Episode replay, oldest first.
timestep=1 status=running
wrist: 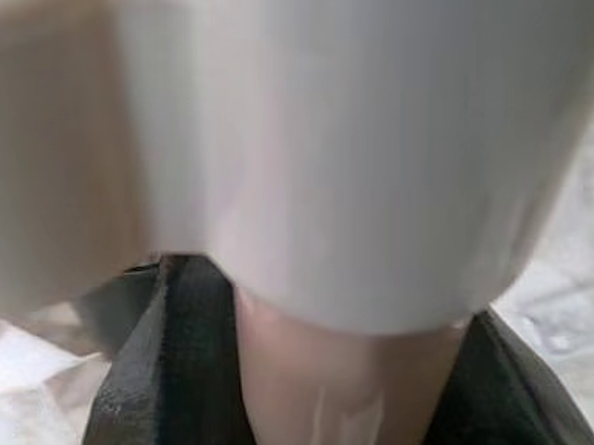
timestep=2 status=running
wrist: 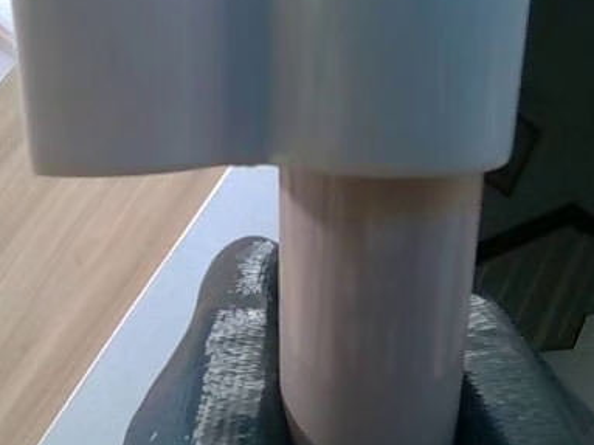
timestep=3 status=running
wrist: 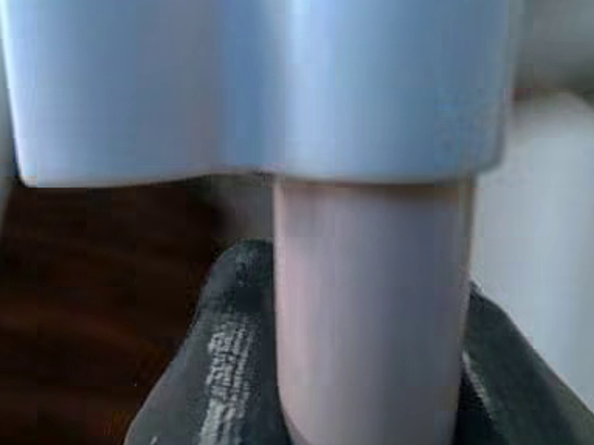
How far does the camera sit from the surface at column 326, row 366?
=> 5.6 centimeters
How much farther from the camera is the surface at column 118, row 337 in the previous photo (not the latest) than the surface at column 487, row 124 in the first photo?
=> 64.1 centimeters
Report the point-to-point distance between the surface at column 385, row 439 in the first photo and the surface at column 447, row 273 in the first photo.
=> 1.7 centimeters
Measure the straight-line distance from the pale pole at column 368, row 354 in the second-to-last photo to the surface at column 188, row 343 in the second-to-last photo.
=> 2.1 centimeters
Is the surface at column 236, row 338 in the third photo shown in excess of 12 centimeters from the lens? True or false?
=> false
